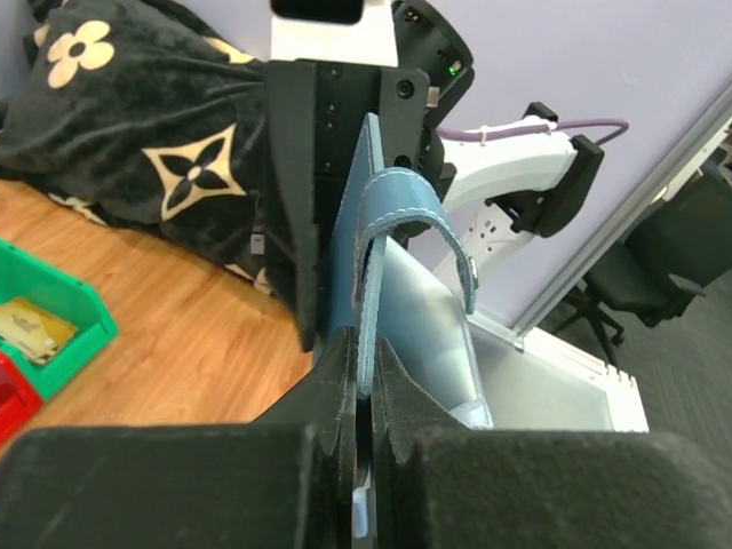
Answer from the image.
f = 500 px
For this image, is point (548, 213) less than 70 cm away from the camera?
yes
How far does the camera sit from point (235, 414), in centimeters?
62.5 cm
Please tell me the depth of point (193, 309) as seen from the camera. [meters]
0.717 m
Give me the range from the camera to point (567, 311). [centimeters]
269.0 cm
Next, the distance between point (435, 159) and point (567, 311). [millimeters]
2571 mm
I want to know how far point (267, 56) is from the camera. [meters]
0.823 m
